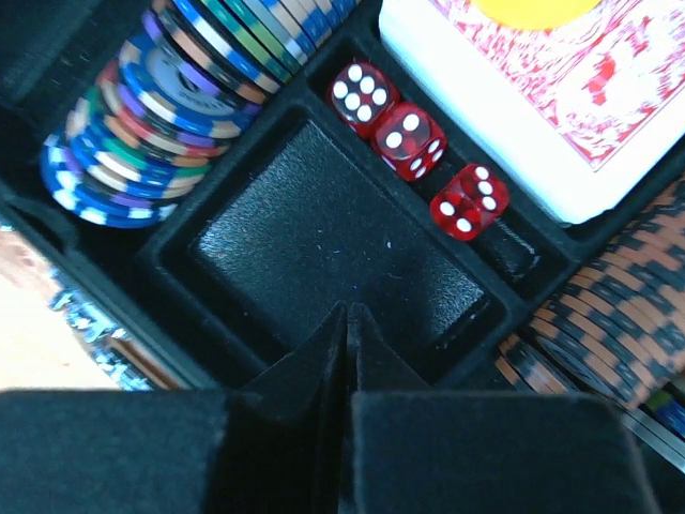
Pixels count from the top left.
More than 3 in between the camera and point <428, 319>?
yes
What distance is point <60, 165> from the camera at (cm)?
around 13.4 cm
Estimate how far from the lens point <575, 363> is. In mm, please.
around 125 mm
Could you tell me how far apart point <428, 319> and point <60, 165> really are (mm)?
around 124 mm
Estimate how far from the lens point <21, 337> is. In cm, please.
around 18.9 cm
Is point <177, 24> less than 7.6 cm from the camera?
no
